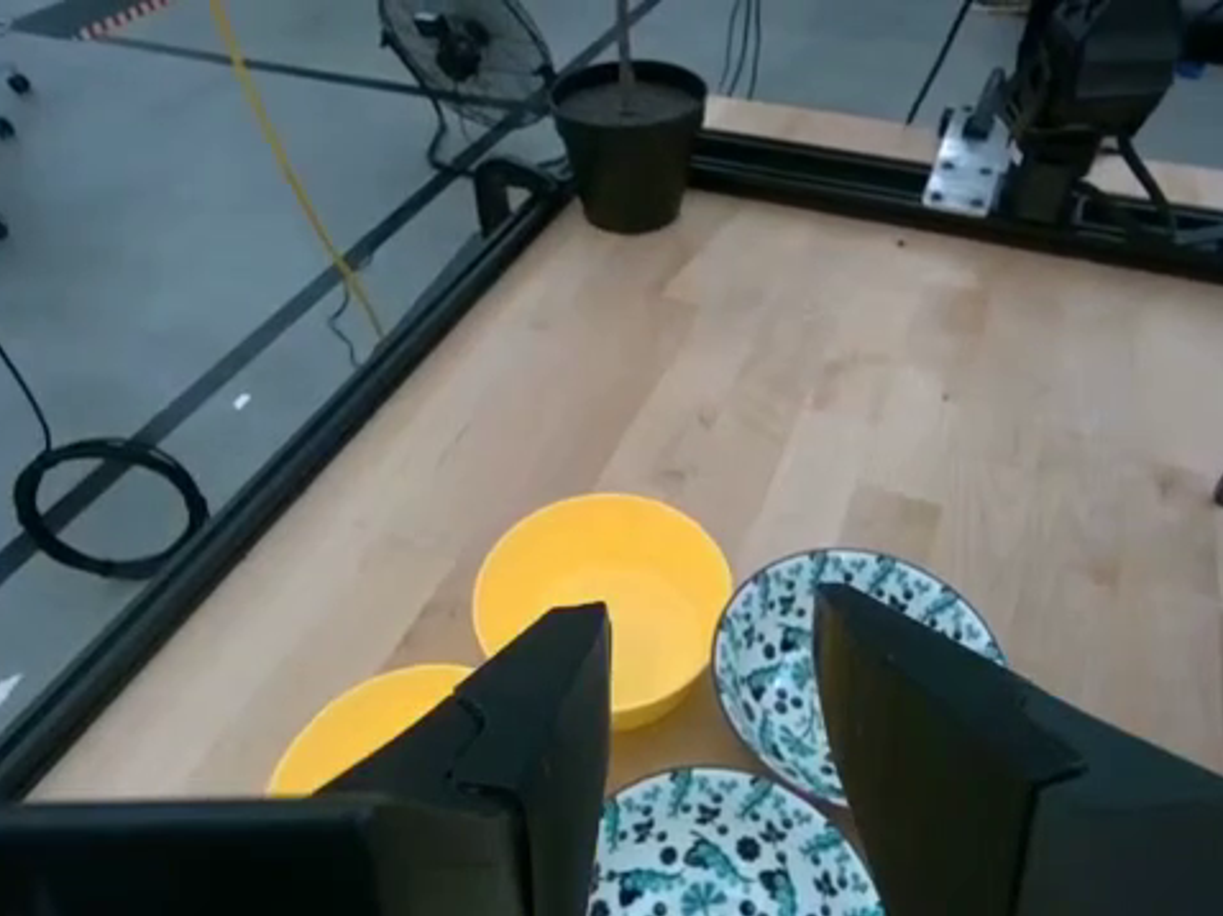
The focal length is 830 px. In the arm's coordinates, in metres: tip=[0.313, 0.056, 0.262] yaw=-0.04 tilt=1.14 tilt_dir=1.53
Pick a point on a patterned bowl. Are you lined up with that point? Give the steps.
Patterned bowl: at (735, 858)
Going straight down, the gripper lands: below the image
Gap right in the image ≈ 0.028 m
Gap up in the image ≈ 0.051 m
Image right, in the arm's axes = (cos(yaw), sin(yaw)) = (cos(-0.04), sin(-0.04)) = (0.999, -0.040)
Image up, in the arm's axes = (-sin(yaw), cos(yaw)) = (0.040, 0.999)
Move = gap right × image right + gap up × image up = 0.028 × (0.999, -0.040) + 0.051 × (0.040, 0.999) = (0.030, 0.050) m
New position = tip + move = (0.313, 0.056) + (0.030, 0.050) = (0.343, 0.106) m
Distance to move = √(0.030² + 0.050²) = 0.058 m
Lined up (within 0.02 m)? 0.058 ≥ 0.02, so no
